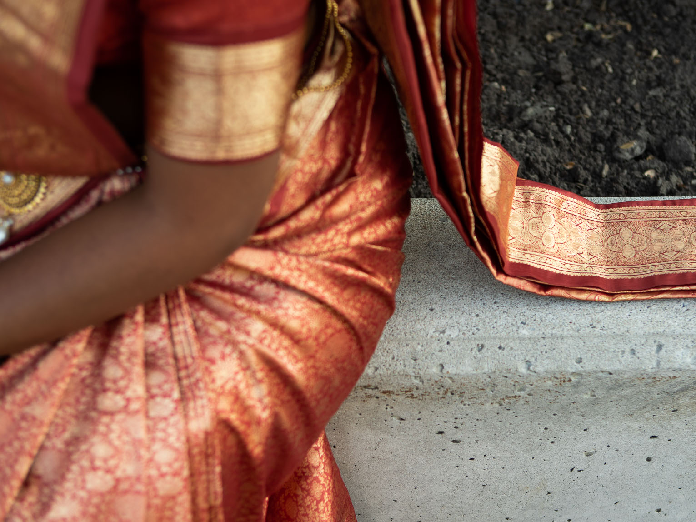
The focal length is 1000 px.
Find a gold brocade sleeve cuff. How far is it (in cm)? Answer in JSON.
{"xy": [219, 96], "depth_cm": 68.5}
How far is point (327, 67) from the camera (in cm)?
84.2
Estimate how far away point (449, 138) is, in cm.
89.7
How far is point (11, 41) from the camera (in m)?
0.68
